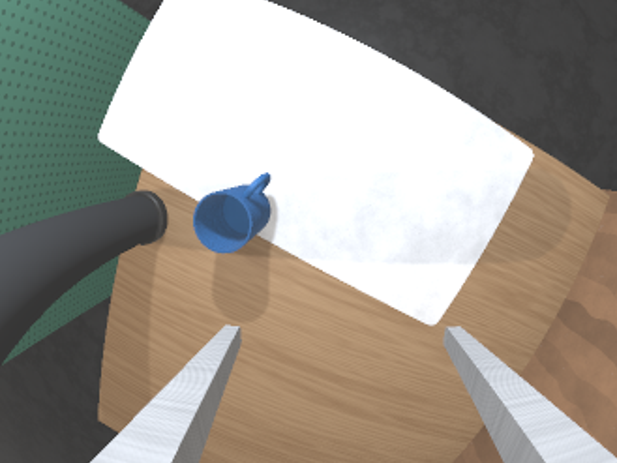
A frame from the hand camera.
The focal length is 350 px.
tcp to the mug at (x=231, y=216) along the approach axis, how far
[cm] 38.9cm
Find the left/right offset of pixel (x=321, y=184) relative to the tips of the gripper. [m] 0.011m left
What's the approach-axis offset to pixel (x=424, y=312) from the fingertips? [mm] 372mm
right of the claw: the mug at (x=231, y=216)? no
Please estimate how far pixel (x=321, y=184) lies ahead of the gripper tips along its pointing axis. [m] 0.387m
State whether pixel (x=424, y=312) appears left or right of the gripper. right
